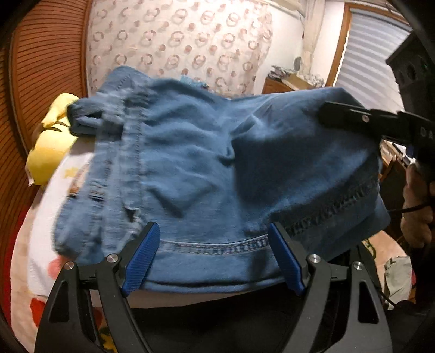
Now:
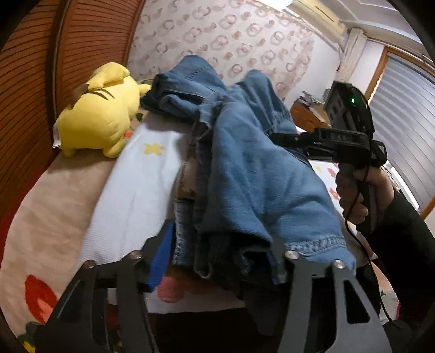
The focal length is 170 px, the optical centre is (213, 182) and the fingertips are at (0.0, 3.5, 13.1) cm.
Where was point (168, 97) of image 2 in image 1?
[76, 121]
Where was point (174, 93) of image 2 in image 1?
[82, 116]
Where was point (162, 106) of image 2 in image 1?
[75, 130]
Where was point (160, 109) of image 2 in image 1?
[77, 133]
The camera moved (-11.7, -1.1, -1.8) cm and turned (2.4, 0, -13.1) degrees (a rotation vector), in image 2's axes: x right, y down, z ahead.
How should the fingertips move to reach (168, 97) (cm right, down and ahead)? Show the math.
In image 1: (76, 121)
Lens distortion: too large to triangulate
Depth ≈ 19.8 cm
Right of the camera ≈ -5.9 cm
Down from the camera ≈ -11.3 cm
From the fingertips = (right, down, depth) − fingertips = (-5.9, -11.3, 19.8) − (0.0, 3.5, 13.1) = (-5.9, -14.8, 6.7) cm
Between the fingers? no
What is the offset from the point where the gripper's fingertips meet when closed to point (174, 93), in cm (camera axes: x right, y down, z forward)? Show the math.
In image 1: (82, 116)
Lens distortion: too large to triangulate
Depth ≈ 20.3 cm
Right of the camera ≈ -5.2 cm
Down from the camera ≈ -12.1 cm
From the fingertips = (right, down, depth) − fingertips = (-5.2, -12.1, 20.3) − (0.0, 3.5, 13.1) = (-5.2, -15.6, 7.2) cm
Between the fingers? no
